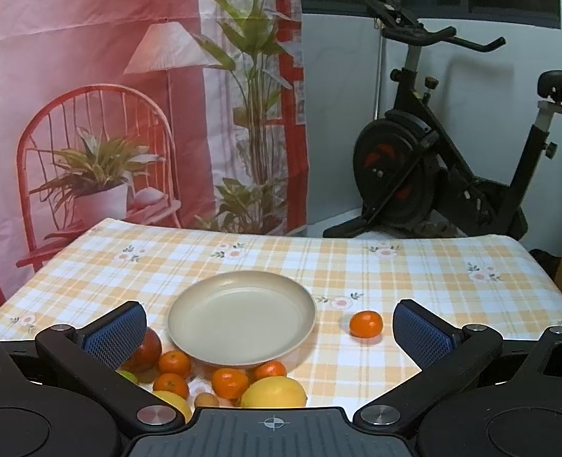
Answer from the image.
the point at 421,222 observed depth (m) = 1.57
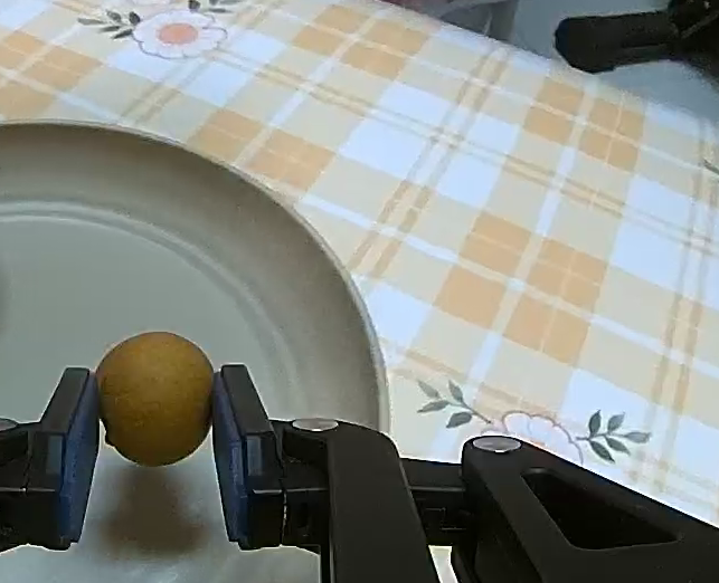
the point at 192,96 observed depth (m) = 0.31
